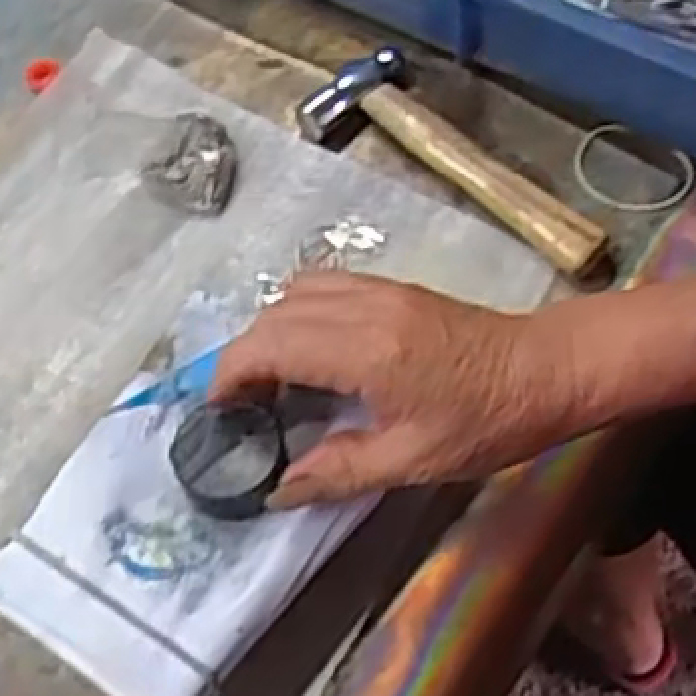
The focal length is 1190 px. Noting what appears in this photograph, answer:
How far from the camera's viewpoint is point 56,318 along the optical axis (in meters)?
0.527

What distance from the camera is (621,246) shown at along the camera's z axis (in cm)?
51.9

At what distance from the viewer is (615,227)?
521 mm

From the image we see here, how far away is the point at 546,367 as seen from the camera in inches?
15.75

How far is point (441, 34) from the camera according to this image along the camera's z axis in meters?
0.565

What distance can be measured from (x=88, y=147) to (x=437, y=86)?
170mm

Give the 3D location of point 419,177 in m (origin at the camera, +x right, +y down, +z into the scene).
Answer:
(0.033, -0.079, 0.545)

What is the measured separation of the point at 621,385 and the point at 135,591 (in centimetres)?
18.0

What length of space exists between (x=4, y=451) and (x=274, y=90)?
211 millimetres

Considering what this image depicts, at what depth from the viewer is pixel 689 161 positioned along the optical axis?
531mm

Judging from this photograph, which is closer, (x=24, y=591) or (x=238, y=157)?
(x=24, y=591)

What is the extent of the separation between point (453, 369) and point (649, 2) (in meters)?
0.237

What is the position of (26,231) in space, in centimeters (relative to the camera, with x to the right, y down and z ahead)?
(-14.3, -5.4, 54.4)

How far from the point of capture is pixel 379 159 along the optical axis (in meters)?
0.549

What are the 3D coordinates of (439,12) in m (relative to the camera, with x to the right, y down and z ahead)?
(0.043, -0.160, 0.550)

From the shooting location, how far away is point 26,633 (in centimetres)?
42.4

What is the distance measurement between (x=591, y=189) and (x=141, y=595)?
26.0cm

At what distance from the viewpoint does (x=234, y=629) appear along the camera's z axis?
0.422 metres

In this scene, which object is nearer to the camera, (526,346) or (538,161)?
(526,346)

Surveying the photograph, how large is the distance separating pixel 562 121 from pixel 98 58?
0.227 meters
